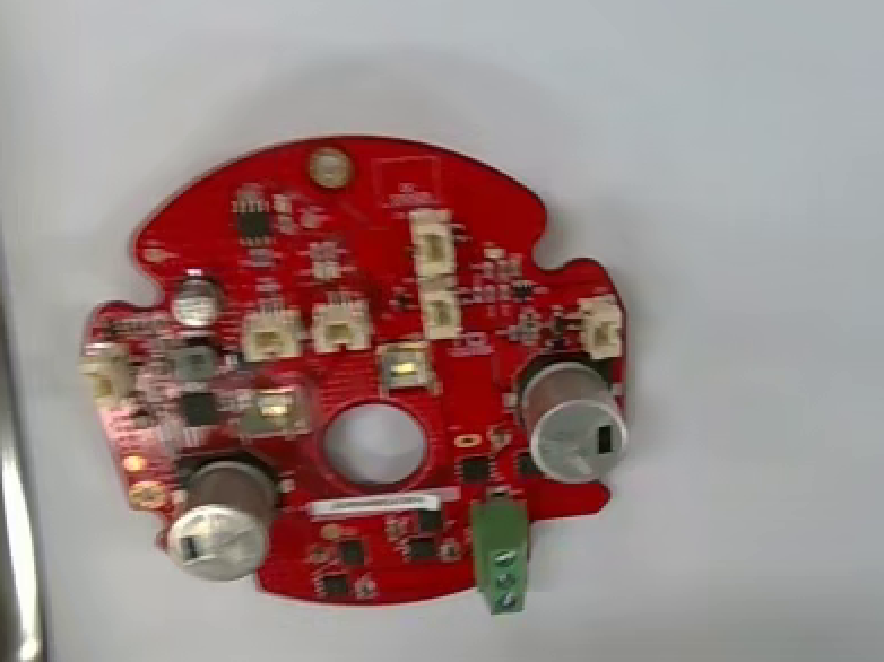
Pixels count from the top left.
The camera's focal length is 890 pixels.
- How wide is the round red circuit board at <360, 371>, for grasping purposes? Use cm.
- Close to 9.2 cm.
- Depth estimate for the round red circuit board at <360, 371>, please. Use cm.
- Maybe 15.1 cm.
